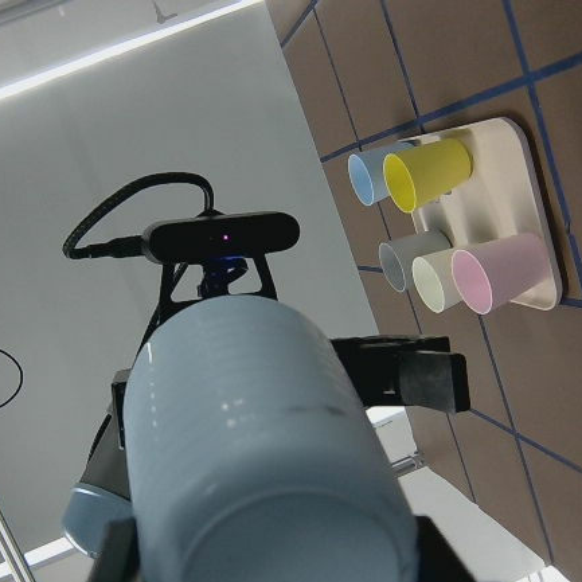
How long would the yellow cup at 422,174 be if I held it up to a ruler in mm? Digits only.
Answer:
105
Estimate depth: the yellow cup at 422,174. In mm, please. Digits only.
Answer:
756
Does the width of the yellow cup at 422,174 exceed 31 mm? Reply YES or NO.
Answer:
YES.
